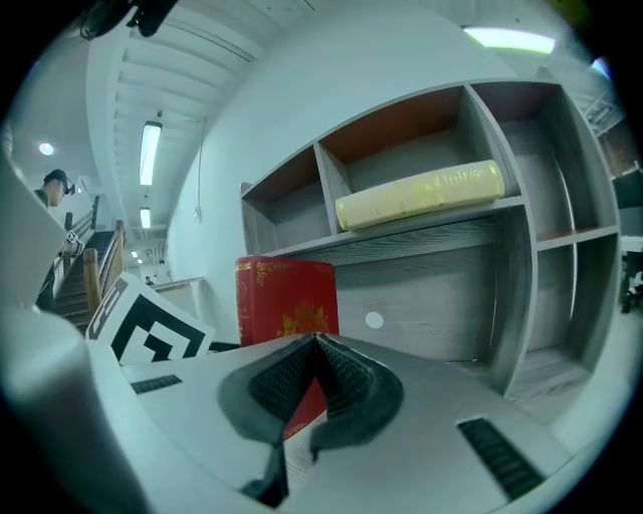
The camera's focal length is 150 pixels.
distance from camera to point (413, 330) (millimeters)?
That's 317 mm.
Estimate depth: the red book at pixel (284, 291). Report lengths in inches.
I'd say 7 in.
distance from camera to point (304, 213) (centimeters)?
Around 47 cm.
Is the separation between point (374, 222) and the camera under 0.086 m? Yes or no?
No.
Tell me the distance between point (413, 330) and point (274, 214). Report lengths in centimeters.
About 57 cm apart.
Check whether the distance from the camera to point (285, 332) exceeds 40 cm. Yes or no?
No.
